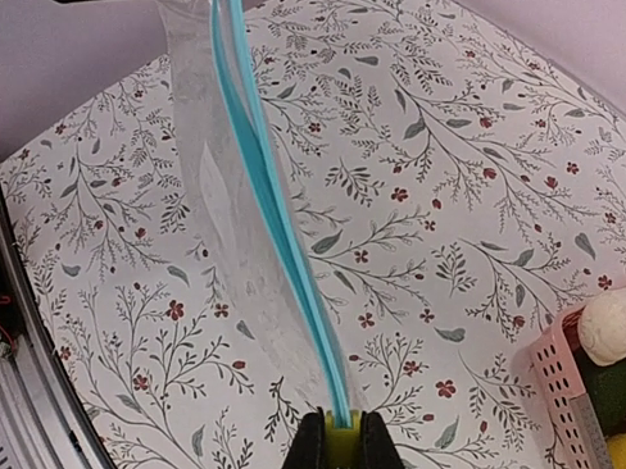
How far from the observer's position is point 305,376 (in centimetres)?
35.1

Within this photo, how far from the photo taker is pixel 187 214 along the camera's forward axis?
0.445m

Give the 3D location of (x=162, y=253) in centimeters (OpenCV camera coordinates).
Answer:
(-15.3, 2.0, 42.7)

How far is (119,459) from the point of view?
335mm

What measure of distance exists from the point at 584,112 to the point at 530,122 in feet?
0.300

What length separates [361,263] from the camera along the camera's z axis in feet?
1.339

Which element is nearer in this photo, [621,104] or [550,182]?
[550,182]

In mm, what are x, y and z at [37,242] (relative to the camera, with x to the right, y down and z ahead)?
(-321, 14, 443)

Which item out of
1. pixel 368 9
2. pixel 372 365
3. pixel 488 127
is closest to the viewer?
pixel 372 365

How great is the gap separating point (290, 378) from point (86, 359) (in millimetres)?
203

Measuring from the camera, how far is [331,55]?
21.40 inches

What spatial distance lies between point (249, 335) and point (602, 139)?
472 mm

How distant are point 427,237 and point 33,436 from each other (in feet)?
1.448

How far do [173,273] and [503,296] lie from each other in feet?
1.040

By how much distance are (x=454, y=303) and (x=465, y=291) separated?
1.5cm

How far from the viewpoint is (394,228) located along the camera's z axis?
1.385 feet

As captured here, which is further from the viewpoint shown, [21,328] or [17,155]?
[17,155]

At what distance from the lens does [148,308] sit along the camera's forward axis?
1.315 feet

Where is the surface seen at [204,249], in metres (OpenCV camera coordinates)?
(-0.107, 0.015, 0.426)

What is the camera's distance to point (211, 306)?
0.398 meters

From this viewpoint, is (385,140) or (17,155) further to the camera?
(17,155)

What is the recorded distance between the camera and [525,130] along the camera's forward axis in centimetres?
46.7

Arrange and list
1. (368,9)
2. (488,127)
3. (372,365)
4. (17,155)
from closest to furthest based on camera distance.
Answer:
(372,365)
(488,127)
(17,155)
(368,9)
